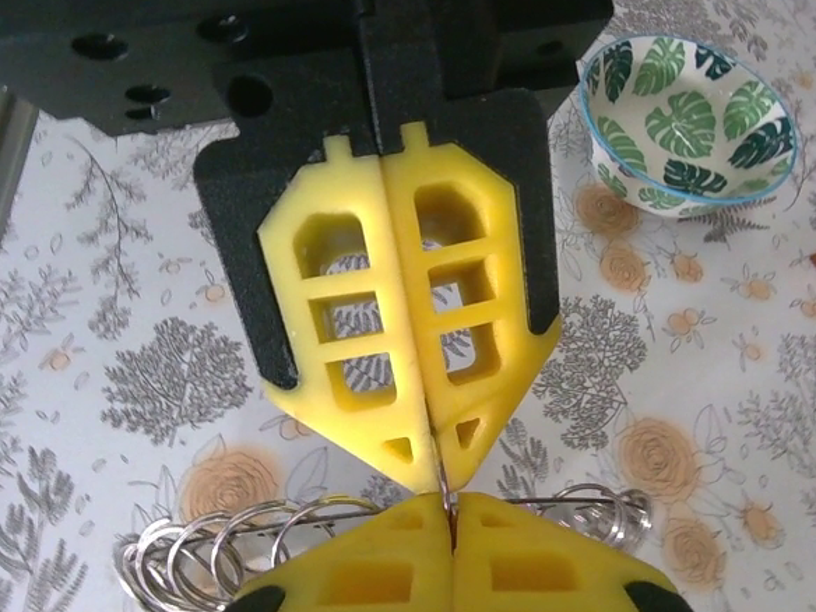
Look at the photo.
### quick one: wrist camera frame, up or down for the fingers to point at the green-white patterned bowl at column 686, row 105
1. up
2. down
1.

### Quick one: lateral offset from the jaws to the green-white patterned bowl at column 686, row 105?
1. 6.0 inches to the right
2. 6.0 inches to the left
1.

### distance from camera to the green-white patterned bowl at column 686, row 105?
1. 13.3 inches
2. 27.0 inches
1.

